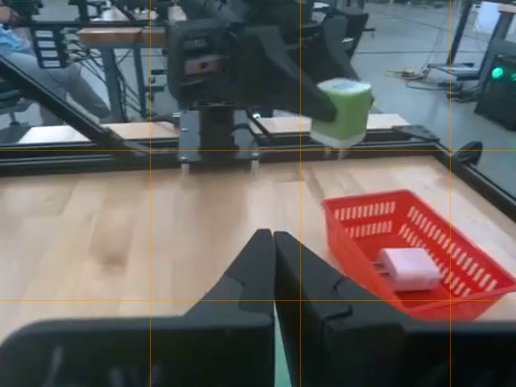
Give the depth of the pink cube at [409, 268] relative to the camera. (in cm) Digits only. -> 34.8
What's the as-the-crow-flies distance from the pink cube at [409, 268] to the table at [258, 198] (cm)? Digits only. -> 21.7
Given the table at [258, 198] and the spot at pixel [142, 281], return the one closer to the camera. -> spot at pixel [142, 281]
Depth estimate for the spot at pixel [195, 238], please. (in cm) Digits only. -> 42.0
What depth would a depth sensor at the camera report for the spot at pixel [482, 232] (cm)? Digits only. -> 45.4
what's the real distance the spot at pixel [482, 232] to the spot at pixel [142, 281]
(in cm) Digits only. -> 41.3
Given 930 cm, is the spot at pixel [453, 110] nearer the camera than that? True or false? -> True.
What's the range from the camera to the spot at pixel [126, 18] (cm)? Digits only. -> 173.2
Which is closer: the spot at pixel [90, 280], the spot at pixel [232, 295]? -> spot at pixel [232, 295]
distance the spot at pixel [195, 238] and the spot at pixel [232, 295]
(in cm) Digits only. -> 36.3
